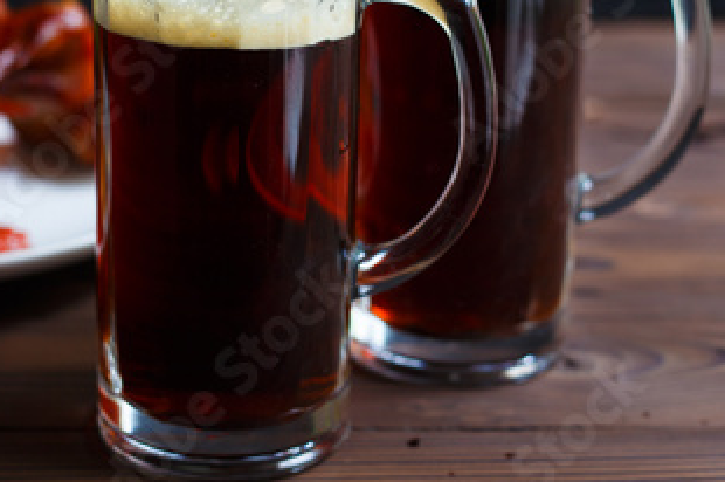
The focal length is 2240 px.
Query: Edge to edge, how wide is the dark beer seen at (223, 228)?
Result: Around 7.3 centimetres
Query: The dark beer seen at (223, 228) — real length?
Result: Around 11.2 centimetres
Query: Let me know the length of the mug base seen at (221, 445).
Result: Around 7.2 centimetres
